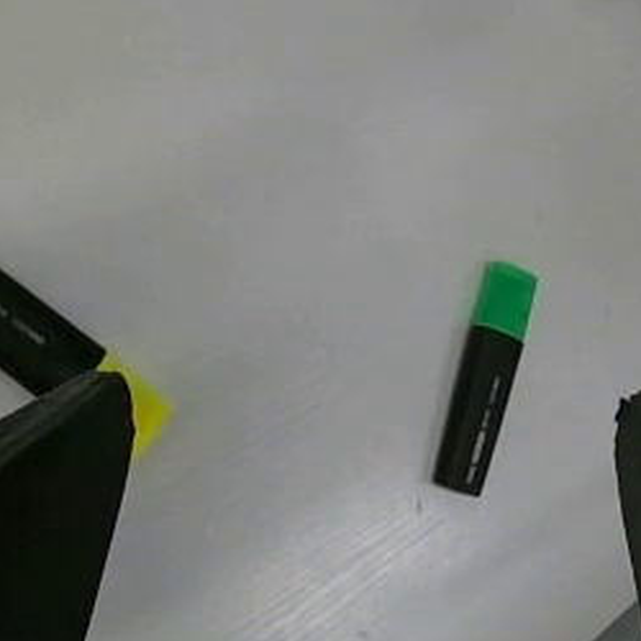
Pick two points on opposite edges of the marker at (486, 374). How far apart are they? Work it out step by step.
True span ~ 10.5 cm
Endpoints: (457, 492), (513, 265)
Span in pixels = sqrt((513 - 457)**2 + (492 - 265)**2) = 234 px
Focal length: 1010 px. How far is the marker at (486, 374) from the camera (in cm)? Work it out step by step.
Depth = focal length * true span / span in pixels = 1010 * 10.5 / 234 = 45.3 cm
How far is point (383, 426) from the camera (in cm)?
43.0
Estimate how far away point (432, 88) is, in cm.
46.4
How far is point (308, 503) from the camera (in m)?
0.407
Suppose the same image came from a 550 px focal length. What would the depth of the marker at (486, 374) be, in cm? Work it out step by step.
Depth = focal length * true span / span in pixels = 550 * 10.5 / 234 = 24.7 cm
